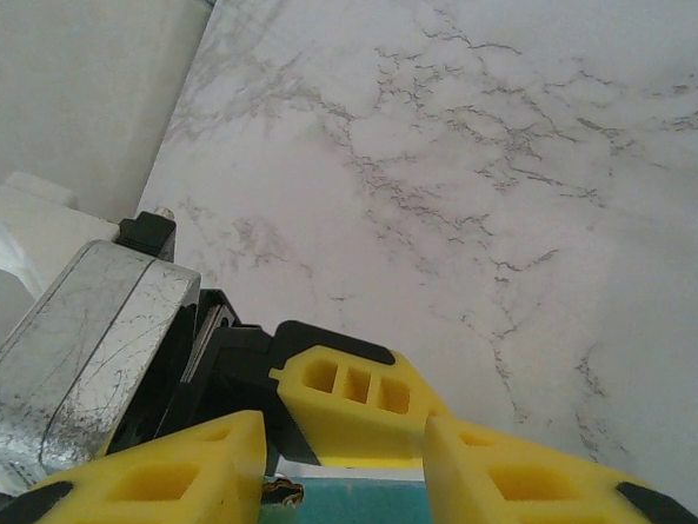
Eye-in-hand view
Answer this for the image: pixel (424,240) closer to the camera than pixel (297,143)? Yep.
Answer this for the image: pixel (28,134) closer to the camera than pixel (542,253)? Nope.
Answer this for the image: pixel (429,409) closer to the camera than pixel (106,106)? Yep.
Determine the distance from pixel (297,143) to pixel (542,253). Estimated: 22.9 cm.
From the camera, how far is pixel (394,30)? About 31.7 cm.
